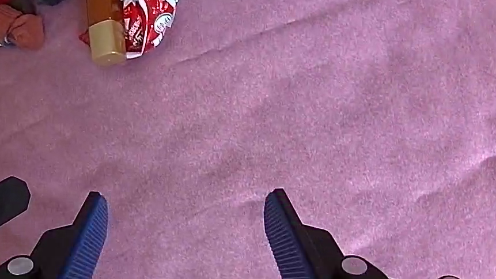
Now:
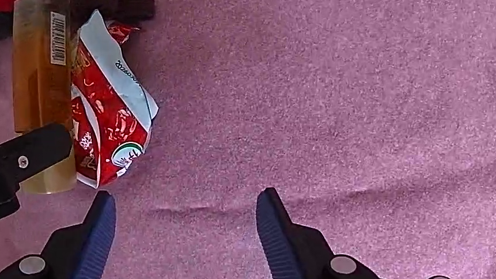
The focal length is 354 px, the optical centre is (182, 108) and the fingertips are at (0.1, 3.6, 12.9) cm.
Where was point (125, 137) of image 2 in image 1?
[162, 11]
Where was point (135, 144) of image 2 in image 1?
[168, 14]
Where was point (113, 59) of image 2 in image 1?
out of view
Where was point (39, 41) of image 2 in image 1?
out of view
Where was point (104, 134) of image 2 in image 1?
[150, 11]
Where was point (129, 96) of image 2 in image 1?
out of view
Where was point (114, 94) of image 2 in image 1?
out of view
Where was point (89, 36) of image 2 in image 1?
out of view
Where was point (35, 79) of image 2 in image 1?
out of view
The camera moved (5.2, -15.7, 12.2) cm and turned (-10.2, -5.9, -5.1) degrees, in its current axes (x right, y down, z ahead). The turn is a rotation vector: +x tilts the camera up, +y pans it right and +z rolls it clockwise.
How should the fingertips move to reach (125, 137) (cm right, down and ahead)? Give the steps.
Same point in image 1: (162, 11)
Lens distortion: small
Without the rotation = (162, 11) rotated by (10.2, 5.9, 5.1) degrees = (211, -61)
Disparity in y = -61 - 137 = -198 px
Pixels from centre = -61 - 108 = -169 px
Depth = (focal length * move down - pixels from centre * move ahead) / disparity = (354 * (-15.7) - (-169) * 12.2) / (-198) = (-5557.8 - (-2061.8)) / (-198) = -3496 / (-198) = 17.7 cm
Right of the camera = (x - centre x) * depth / focal length = (125 - 182) * 17.7 / 354 = -2.9 cm
Down from the camera = (y - centre y) * depth / focal length = (137 - 108) * 17.7 / 354 = 1.4 cm
Offset = (right, down, depth) - fingertips = (-2.9, 1.4, 17.7) - (0.1, 3.6, 12.9) = (-3.0, -2.2, 4.8) cm
If I closed now, would that point be between the fingertips? no
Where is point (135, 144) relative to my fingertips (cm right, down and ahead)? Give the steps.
Same point in image 1: (168, 14)
Lens distortion: small
Without the rotation = (168, 14) rotated by (10.2, 5.9, 5.1) degrees = (217, -57)
Disparity in y = -57 - 144 = -201 px
Pixels from centre = -57 - 108 = -165 px
Depth = (focal length * move down - pixels from centre * move ahead) / disparity = (354 * (-15.7) - (-165) * 12.2) / (-201) = (-5557.8 - (-2013)) / (-201) = -3544.8 / (-201) = 17.6 cm
Right of the camera = (x - centre x) * depth / focal length = (135 - 182) * 17.6 / 354 = -2.3 cm
Down from the camera = (y - centre y) * depth / focal length = (144 - 108) * 17.6 / 354 = 1.8 cm
Offset = (right, down, depth) - fingertips = (-2.3, 1.8, 17.6) - (0.1, 3.6, 12.9) = (-2.4, -1.8, 4.7) cm
If I closed now, would that point be between the fingertips? no
